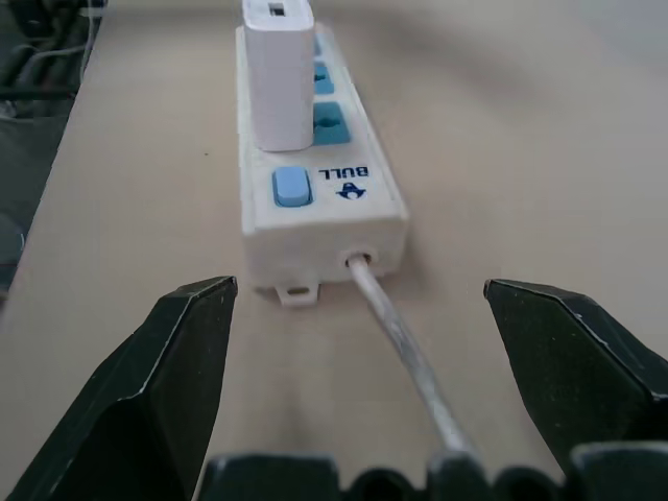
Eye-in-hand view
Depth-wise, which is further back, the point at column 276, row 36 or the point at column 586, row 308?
point at column 276, row 36
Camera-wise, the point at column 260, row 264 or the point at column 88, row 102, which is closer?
point at column 260, row 264
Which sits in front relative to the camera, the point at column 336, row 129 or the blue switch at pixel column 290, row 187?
blue switch at pixel column 290, row 187
